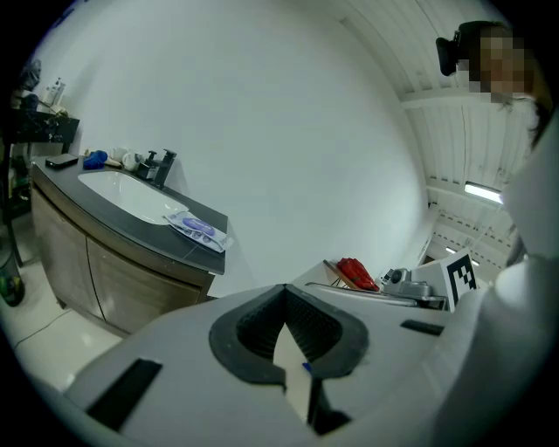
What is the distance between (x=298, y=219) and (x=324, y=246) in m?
0.39

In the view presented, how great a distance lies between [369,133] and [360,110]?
0.20 meters

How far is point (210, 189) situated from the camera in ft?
2.10

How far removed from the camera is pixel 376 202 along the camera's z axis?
113.7 cm

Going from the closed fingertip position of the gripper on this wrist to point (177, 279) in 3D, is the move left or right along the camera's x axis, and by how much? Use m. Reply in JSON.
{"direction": "left", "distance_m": 0.263}

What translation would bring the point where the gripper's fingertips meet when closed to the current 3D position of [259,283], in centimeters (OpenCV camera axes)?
(-16.9, 42.8, 86.8)

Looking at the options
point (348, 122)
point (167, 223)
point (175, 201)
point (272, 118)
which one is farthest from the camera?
point (348, 122)

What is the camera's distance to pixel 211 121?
0.52m

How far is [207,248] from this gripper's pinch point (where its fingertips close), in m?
0.32

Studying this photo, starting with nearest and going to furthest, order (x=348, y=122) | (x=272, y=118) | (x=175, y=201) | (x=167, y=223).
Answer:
(x=167, y=223)
(x=175, y=201)
(x=272, y=118)
(x=348, y=122)

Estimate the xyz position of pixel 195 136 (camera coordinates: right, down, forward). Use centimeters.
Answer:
(-42.0, -42.5, 51.6)

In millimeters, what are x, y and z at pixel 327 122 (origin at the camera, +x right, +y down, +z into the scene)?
(311, -654, 712)

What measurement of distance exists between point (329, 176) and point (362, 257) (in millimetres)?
1132

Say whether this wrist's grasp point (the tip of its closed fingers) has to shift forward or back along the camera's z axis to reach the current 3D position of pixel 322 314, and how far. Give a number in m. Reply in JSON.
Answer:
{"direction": "back", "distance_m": 0.046}

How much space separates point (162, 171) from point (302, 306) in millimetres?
742

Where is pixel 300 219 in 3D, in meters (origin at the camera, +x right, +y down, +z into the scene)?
(0.142, -0.020, 0.897)

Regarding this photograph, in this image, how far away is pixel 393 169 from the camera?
109.6 cm

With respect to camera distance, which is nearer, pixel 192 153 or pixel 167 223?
pixel 167 223

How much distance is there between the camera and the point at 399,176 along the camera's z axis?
1.18 metres

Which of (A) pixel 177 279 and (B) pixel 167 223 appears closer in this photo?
(A) pixel 177 279

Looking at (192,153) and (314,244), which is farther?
(314,244)

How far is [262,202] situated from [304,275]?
2.525 ft

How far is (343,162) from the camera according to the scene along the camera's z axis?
0.86 m

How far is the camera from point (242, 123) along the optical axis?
571 mm

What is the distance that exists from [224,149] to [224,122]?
0.14 metres

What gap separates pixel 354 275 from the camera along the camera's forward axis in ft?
3.40

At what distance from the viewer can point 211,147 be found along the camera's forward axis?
1.856 ft
